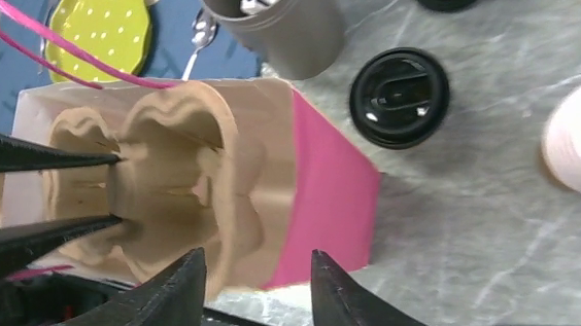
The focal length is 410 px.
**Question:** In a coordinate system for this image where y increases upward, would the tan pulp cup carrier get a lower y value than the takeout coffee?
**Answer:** yes

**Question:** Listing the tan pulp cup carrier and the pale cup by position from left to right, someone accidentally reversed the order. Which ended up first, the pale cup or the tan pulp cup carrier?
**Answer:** the pale cup

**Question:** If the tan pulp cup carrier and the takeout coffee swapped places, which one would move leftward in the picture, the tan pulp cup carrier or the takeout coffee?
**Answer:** the takeout coffee

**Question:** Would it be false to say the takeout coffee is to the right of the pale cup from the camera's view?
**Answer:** yes

